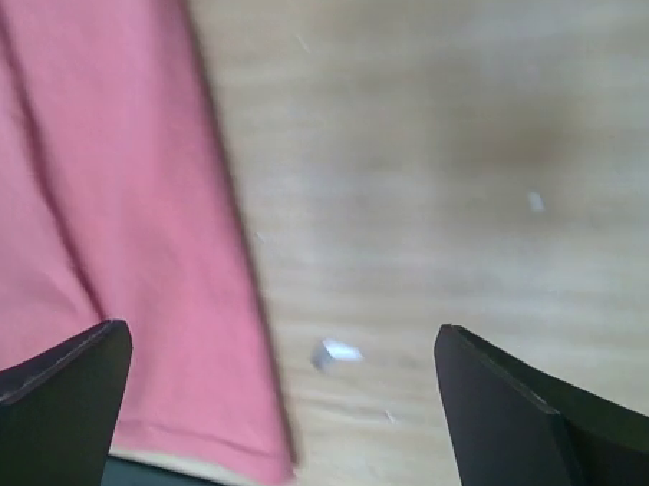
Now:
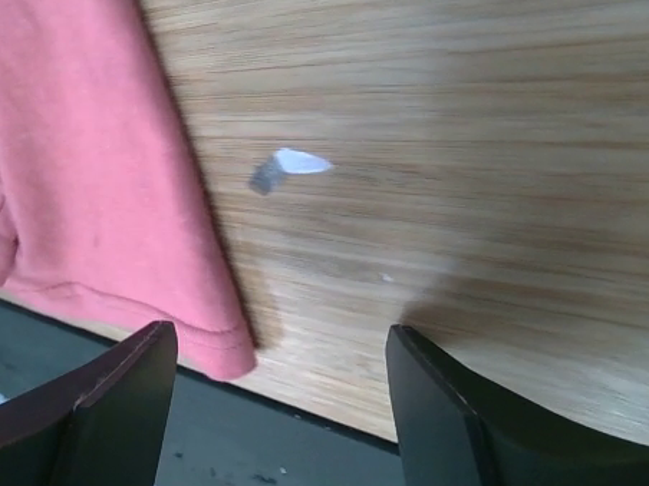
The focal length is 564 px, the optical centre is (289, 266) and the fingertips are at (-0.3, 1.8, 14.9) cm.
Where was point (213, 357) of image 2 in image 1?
[258, 470]
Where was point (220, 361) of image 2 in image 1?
[262, 473]
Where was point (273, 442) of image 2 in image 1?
out of view
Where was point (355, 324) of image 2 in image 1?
[370, 447]
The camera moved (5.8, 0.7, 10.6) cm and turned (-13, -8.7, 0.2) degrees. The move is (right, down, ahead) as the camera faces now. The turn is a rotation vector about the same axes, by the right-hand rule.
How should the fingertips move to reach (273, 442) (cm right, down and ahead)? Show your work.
Match in image 1: out of view, so can't triangulate
Depth ≈ 21.8 cm
Right of the camera = (x − centre x) × depth ÷ focal length = (273 − 289) × 21.8 ÷ 564 = -0.6 cm
Down from the camera = (y − centre y) × depth ÷ focal length = (442 − 266) × 21.8 ÷ 564 = 6.8 cm
Offset = (right, down, depth) − fingertips = (-0.6, 6.8, 21.8) − (-0.3, 1.8, 14.9) = (-0.3, 5.0, 6.9) cm
Would closing now pinch that exact spot? no
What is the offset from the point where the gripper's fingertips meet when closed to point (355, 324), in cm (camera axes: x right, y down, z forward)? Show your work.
Match in image 1: (370, 447)
Lens distortion: small
With the camera's turn undone = (370, 447) rotated by (13, 8.7, -0.2) degrees = (455, 316)
Shift in x = 455 − 355 = 100 px
Pixels from centre = 455 − 289 = 166 px
Depth = (focal length × move right − pixels from centre × move ahead) ÷ shift = (564 × 5.8 − 166 × 10.6) ÷ 100 = (3271.2 − 1759.6) ÷ 100 = 1511.6 ÷ 100 = 15.1 cm
Right of the camera = (x − centre x) × depth ÷ focal length = (355 − 289) × 15.1 ÷ 564 = 1.8 cm
Down from the camera = (y − centre y) × depth ÷ focal length = (324 − 266) × 15.1 ÷ 564 = 1.6 cm
Offset = (right, down, depth) − fingertips = (1.8, 1.6, 15.1) − (-0.3, 1.8, 14.9) = (2.1, -0.2, 0.2) cm
Would closing now pinch that exact spot? maybe
